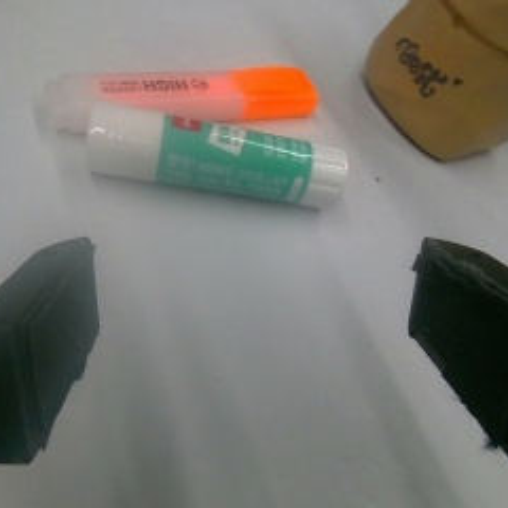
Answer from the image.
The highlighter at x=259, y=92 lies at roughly 204 millimetres from the camera.
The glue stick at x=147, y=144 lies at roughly 162 millimetres from the camera.
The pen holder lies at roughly 190 millimetres from the camera.
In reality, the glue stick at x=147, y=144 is 23 millimetres wide.
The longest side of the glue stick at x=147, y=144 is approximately 96 millimetres.
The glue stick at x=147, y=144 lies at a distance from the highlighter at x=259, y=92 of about 70 millimetres.
